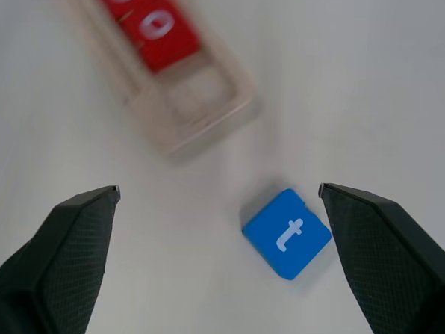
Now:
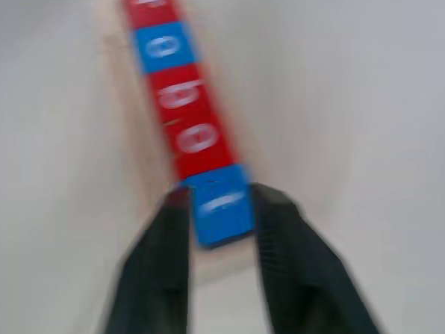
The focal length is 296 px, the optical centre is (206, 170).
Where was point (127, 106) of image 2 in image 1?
[80, 9]
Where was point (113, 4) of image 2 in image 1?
out of view
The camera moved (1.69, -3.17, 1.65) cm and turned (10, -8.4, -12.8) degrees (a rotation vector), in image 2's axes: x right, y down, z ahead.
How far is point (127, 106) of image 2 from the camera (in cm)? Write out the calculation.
In image 1: (80, 9)
Lens distortion: small
With the camera's turn undone = (80, 9) rotated by (-10, 8.4, 12.8) degrees = (164, 59)
Parallax in y = 59 - 106 = -47 px
Pixels from centre = 59 - 170 = -111 px
Depth = (focal length · move down - pixels from centre · move ahead) / parallax = (296 · (-3.17) - (-111) · 1.65) / (-47) = (-938.32 - (-183.15)) / (-47) = -755.17 / (-47) = 16.1 cm
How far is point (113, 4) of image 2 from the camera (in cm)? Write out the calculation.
In image 1: out of view, so can't triangulate
Estimated depth ≈ 18.2 cm
